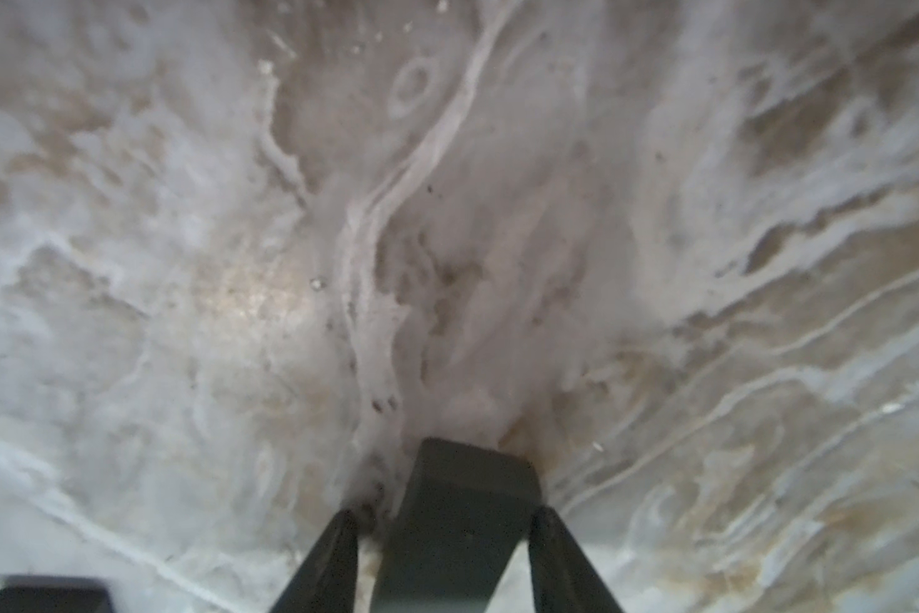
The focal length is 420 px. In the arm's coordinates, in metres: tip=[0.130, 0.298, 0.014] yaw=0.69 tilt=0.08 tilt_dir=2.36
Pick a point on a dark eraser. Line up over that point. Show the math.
Dark eraser: at (452, 568)
Spot straight below the gripper: (449, 532)
Error right in the image ≈ 0.001 m
Error up in the image ≈ 0.001 m
Image right, in the arm's axes = (cos(yaw), sin(yaw)) = (cos(0.69), sin(0.69)) = (0.771, 0.637)
Image up, in the arm's axes = (-sin(yaw), cos(yaw)) = (-0.637, 0.771)
Move = error right · image right + error up · image up = 0.001 · (0.771, 0.637) + 0.001 · (-0.637, 0.771) = (0.000, 0.001) m
Target = tip + move = (0.130, 0.298) + (0.000, 0.001) = (0.130, 0.299) m
Distance to move = √(0.000² + 0.001²) = 0.001 m
Lined up already (within 0.02 m)? 0.001 < 0.02, so yes
